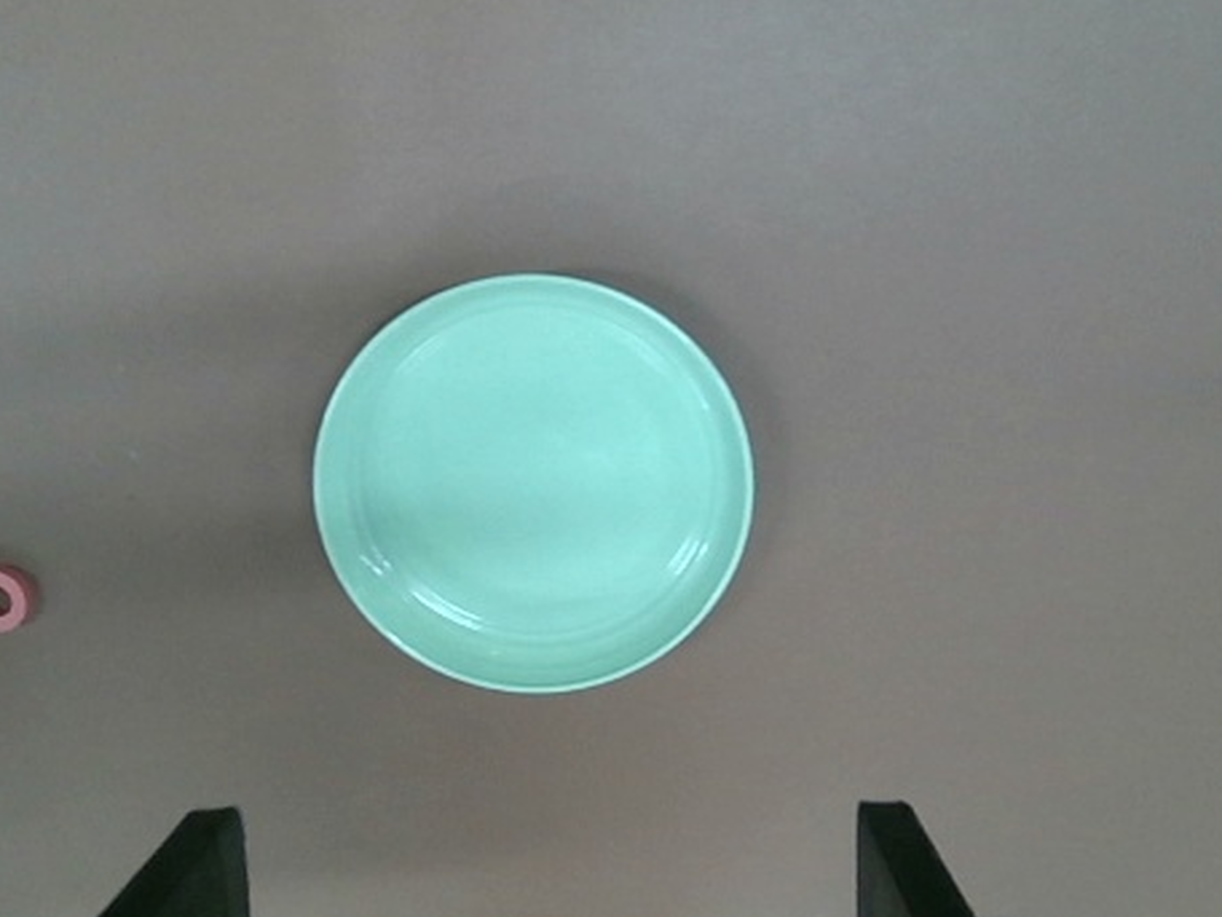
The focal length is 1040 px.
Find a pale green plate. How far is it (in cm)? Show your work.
Pixel: (534, 449)
Edge pixels: (314, 483), (751, 483)
Size in the image = 751 − 314 = 437 px
True size ≈ 19.8 cm
Depth = focal length × true size ÷ size in the image = 1040 × 19.8 ÷ 437 = 47.1 cm
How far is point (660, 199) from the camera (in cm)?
46.2
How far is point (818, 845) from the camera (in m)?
0.550
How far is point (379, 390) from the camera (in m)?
0.472
